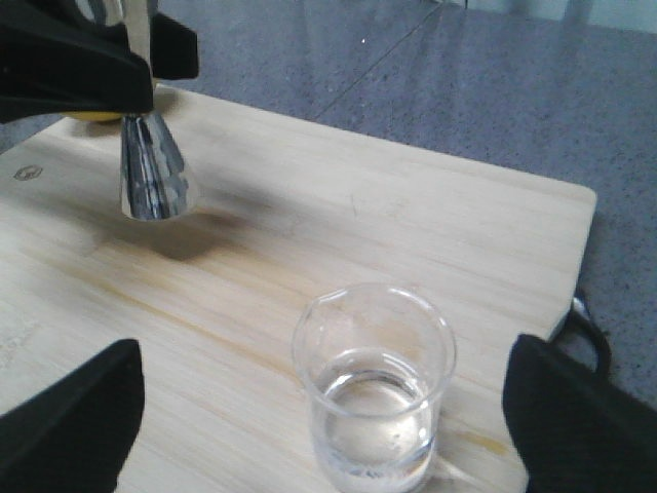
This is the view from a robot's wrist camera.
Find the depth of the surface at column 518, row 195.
about 29.7 cm
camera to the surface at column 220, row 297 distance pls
about 24.8 cm
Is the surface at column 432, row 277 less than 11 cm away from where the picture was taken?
no
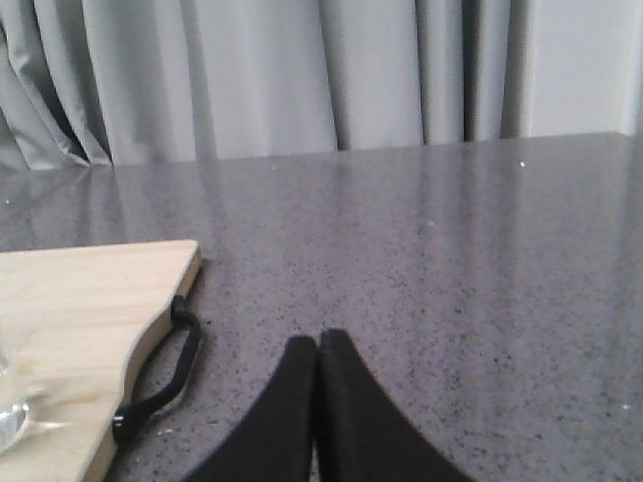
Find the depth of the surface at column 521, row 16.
about 66.5 cm
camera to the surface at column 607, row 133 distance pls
about 70.5 cm
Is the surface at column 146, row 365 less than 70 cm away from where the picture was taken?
yes
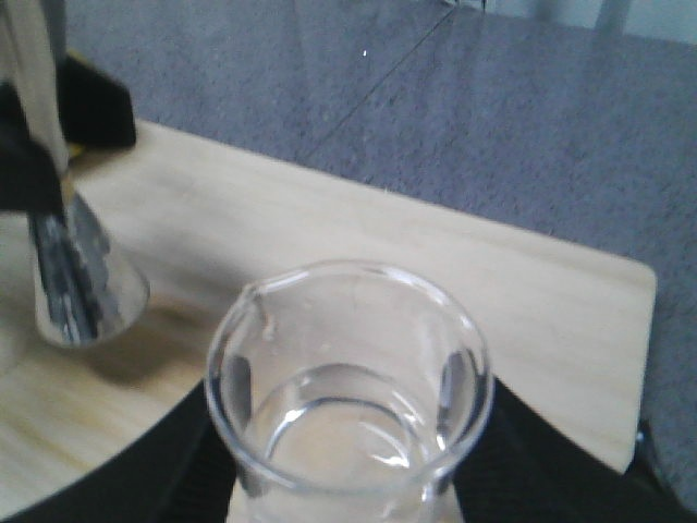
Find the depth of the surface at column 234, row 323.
about 11.1 cm
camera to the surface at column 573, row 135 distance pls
about 37.3 cm
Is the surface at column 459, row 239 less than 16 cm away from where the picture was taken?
no
